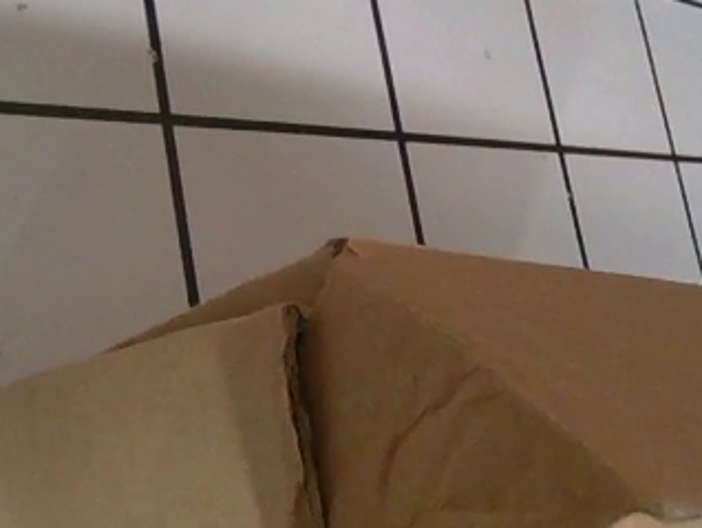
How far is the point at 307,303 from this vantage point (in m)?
0.107

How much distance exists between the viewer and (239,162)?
28.7 cm

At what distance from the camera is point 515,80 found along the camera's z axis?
39.3cm

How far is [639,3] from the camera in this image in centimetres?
48.0

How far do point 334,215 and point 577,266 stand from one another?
136 millimetres

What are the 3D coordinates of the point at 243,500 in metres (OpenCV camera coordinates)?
(-0.013, 0.030, 0.109)

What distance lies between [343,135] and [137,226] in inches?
3.62

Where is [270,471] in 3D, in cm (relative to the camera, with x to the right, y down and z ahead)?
(-1.0, 2.5, 10.5)

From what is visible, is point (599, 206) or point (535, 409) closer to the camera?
point (535, 409)

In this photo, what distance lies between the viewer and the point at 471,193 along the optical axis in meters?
0.355

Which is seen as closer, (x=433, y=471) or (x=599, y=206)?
(x=433, y=471)

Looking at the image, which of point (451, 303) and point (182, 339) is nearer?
point (451, 303)

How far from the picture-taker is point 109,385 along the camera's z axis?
5.57 inches

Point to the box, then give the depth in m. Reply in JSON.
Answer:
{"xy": [530, 405], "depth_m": 0.079}

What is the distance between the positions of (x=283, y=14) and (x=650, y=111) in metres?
0.232

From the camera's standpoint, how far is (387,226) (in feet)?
1.057

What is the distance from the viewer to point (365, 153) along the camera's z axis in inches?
12.75

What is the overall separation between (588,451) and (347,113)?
0.261 metres
